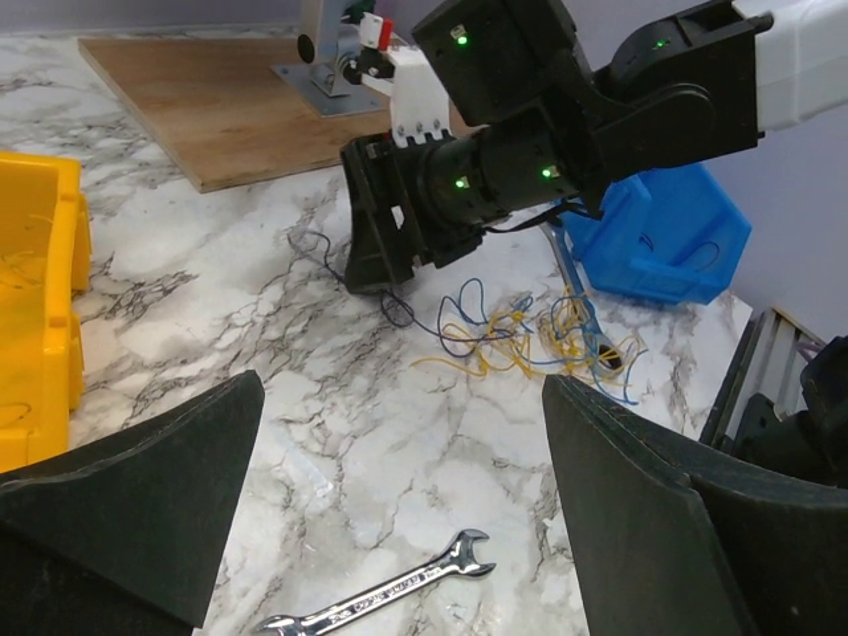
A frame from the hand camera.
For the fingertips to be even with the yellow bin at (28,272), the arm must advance 15.4 centimetres.
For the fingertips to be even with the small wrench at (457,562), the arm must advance 0.9 centimetres.
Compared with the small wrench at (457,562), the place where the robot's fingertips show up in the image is higher.
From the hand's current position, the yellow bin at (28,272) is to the left.
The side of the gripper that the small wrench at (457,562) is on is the right.
